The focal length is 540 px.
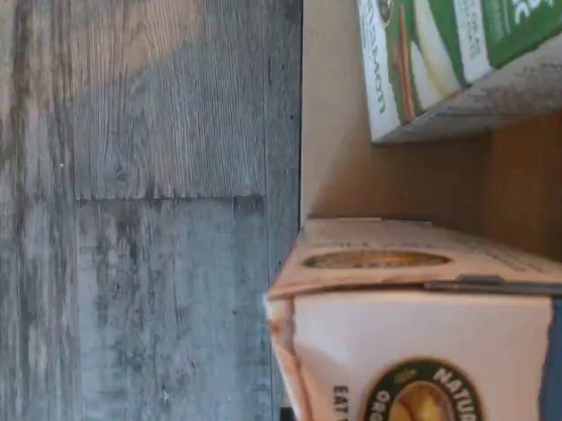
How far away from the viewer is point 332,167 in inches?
11.42

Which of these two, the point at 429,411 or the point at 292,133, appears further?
the point at 292,133

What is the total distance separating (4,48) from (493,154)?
32.9 centimetres

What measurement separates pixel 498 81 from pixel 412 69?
0.055 meters

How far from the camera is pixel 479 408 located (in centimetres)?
9.4

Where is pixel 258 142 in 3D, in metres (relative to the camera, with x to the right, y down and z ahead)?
(-0.016, -0.047, 0.370)

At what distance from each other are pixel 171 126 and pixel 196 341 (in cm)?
15.0

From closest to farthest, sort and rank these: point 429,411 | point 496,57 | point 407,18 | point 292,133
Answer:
point 429,411 → point 496,57 → point 407,18 → point 292,133

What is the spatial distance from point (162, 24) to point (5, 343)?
0.248 meters

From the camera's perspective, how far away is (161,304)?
376mm

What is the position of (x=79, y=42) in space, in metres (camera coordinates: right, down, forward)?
(-0.138, -0.115, 0.376)

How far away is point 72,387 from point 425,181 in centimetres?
27.9

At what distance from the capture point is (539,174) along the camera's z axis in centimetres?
28.7

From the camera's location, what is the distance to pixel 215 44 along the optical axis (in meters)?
0.371

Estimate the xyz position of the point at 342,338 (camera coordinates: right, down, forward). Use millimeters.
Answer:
(11, 22, 94)

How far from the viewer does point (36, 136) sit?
378mm

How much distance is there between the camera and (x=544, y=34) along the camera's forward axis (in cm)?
9.4

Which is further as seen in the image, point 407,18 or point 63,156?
point 63,156

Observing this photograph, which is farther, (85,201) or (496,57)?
(85,201)

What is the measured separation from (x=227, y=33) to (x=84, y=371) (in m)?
0.254

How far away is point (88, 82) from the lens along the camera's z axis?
0.375m

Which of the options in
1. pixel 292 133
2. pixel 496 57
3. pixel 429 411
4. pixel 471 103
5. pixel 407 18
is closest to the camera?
pixel 429 411

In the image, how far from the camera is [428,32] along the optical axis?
15.7 cm
